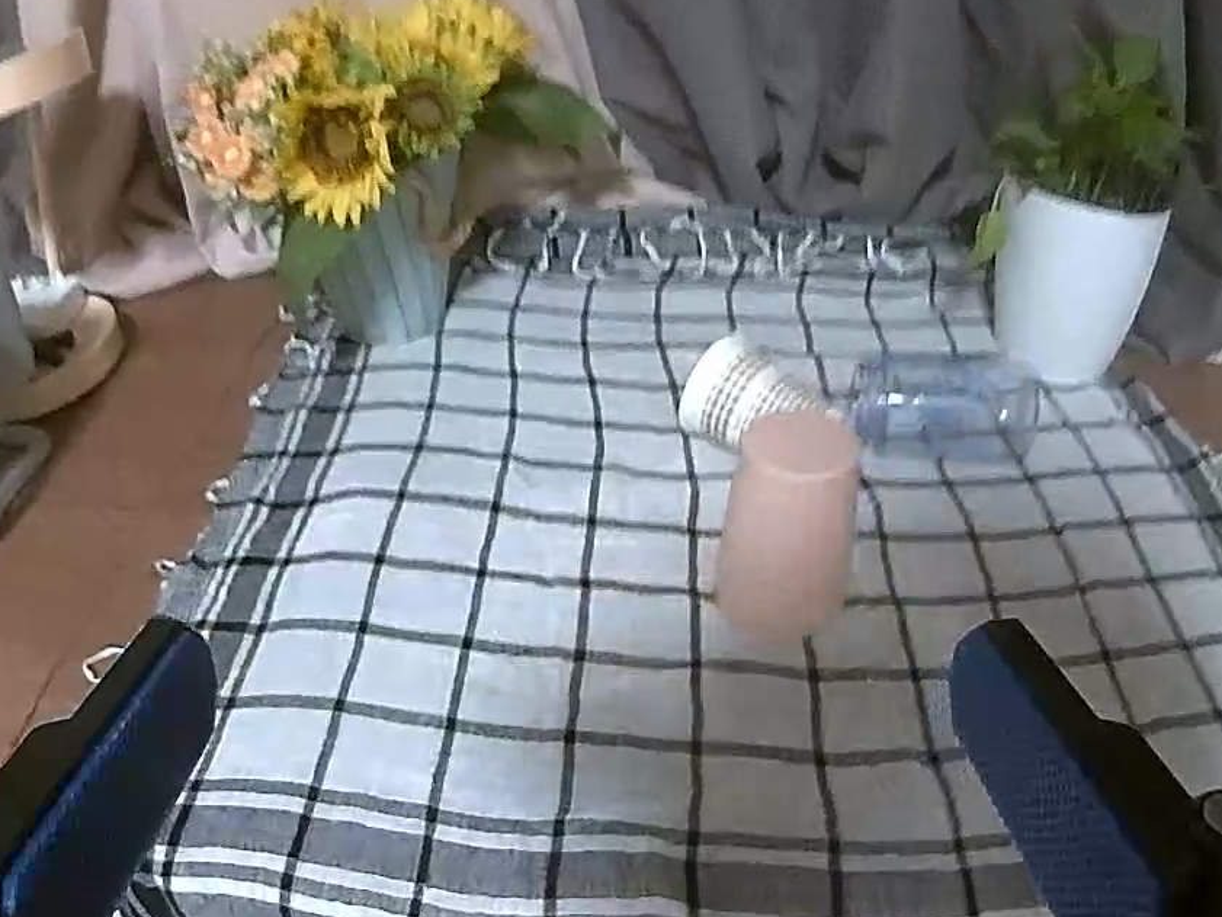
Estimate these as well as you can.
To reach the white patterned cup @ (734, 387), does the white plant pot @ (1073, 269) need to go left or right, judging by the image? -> Left
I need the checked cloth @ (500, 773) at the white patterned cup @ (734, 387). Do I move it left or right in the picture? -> Right
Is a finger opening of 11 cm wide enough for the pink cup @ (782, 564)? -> Yes
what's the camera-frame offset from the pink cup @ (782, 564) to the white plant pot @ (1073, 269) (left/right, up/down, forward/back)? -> Right 26.5 cm, up 17.2 cm and forward 15.8 cm
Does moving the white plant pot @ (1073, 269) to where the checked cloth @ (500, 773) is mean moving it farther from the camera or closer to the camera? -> Closer
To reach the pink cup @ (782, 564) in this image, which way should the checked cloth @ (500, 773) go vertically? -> Up
